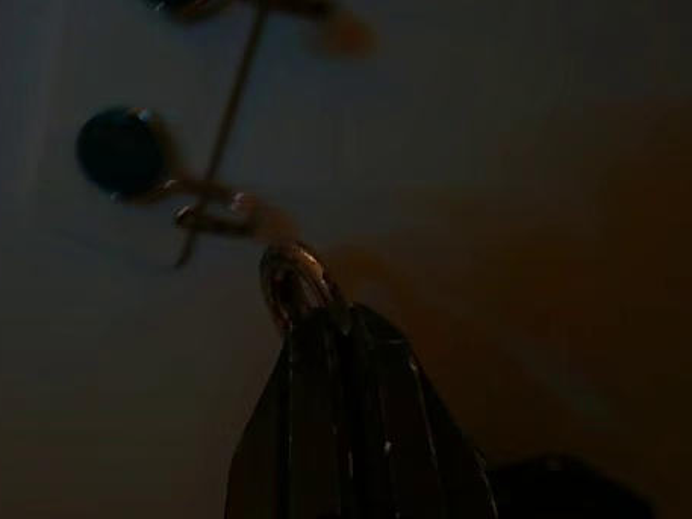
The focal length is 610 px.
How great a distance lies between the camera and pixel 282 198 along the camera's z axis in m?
0.132

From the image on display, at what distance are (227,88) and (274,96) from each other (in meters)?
0.011

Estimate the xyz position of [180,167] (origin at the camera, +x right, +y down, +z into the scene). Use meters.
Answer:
(-0.038, -0.021, 0.138)

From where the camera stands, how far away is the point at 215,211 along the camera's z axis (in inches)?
5.47

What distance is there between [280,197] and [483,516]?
84 millimetres

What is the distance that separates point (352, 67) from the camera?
0.404 feet

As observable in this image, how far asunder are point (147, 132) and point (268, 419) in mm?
92

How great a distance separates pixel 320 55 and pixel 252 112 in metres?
0.019

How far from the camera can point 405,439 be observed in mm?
72

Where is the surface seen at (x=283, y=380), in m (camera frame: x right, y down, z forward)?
(-0.007, 0.014, 0.068)

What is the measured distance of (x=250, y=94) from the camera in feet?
0.423

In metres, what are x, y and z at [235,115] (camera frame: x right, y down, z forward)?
(-0.024, -0.031, 0.131)

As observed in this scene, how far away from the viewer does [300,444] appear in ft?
0.246

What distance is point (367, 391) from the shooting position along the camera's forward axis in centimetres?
7.9

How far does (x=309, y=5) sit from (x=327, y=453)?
8.8 centimetres

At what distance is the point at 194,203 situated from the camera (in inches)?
5.49

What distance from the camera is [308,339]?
76 mm
